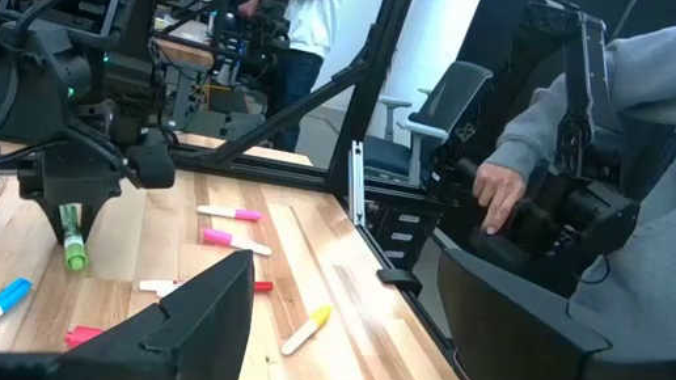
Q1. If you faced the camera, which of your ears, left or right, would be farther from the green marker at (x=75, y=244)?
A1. Left

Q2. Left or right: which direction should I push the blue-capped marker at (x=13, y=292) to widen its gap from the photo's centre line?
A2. Left

